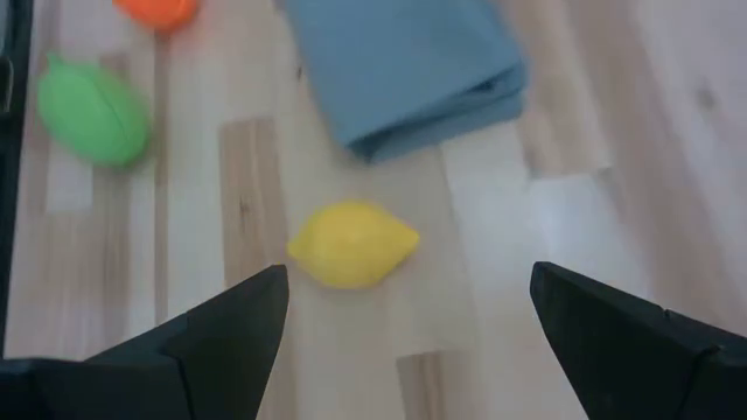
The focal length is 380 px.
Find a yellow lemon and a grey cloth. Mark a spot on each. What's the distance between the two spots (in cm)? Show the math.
Yellow lemon: pixel (354, 240), depth ≈ 17.4 cm
Grey cloth: pixel (416, 70), depth ≈ 19.8 cm
Gap in the image plane ≈ 9.3 cm
Depth gap = 19.8 - 17.4 = 2.4 cm
Distance = √(gap in the image plane² + depth gap²) = √(9.3² + 2.4²) = 9.6 cm
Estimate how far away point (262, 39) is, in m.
0.251
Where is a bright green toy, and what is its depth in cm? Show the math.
Pixel: (91, 109)
Edges: (73, 150), (111, 74)
Size in the image = √((111 - 73)² + (150 - 74)²) = 85 px
Real size ≈ 4.9 cm
Distance = focal length · real size / size in the image = 380 · 4.9 / 85 = 21.9 cm
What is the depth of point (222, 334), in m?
0.069
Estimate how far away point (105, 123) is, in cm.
20.7
